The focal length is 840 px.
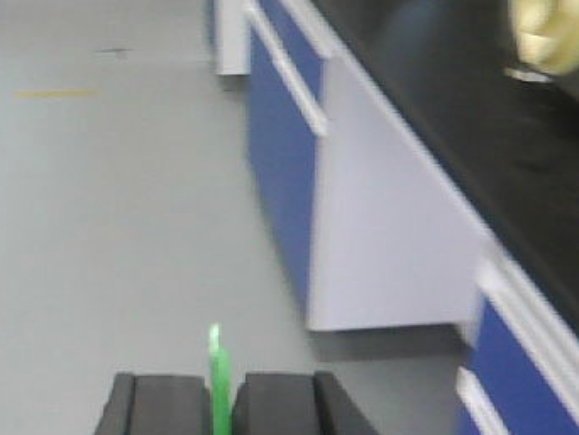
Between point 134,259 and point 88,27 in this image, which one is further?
point 88,27

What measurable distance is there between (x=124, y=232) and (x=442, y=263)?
33.83 inches

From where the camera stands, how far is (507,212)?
0.774 metres

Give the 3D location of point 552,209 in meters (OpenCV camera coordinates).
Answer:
(0.237, -0.008, 0.781)

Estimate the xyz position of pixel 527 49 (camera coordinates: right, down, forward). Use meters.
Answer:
(0.257, -0.182, 0.935)

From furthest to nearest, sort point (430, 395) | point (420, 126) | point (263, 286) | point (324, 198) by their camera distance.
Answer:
point (263, 286)
point (430, 395)
point (324, 198)
point (420, 126)

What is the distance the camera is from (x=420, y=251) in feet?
5.380

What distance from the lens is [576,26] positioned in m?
0.854

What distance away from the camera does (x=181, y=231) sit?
7.062 feet

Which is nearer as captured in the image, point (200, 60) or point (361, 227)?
point (361, 227)

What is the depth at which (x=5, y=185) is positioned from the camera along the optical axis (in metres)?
2.303

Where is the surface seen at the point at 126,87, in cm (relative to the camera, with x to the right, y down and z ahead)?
(-59.1, -47.4, 299.0)

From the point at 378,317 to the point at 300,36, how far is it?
0.580m

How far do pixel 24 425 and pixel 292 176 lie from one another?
2.380ft

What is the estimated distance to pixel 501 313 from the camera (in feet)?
2.671

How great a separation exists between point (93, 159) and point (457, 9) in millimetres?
1448

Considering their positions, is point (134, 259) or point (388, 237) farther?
point (134, 259)

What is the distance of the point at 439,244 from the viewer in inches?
64.63

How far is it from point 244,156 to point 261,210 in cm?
34.4

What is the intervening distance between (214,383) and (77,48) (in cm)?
338.8

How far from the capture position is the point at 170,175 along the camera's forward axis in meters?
2.418

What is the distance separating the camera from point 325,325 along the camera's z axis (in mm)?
1689

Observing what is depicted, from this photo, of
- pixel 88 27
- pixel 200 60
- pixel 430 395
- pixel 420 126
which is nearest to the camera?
pixel 420 126
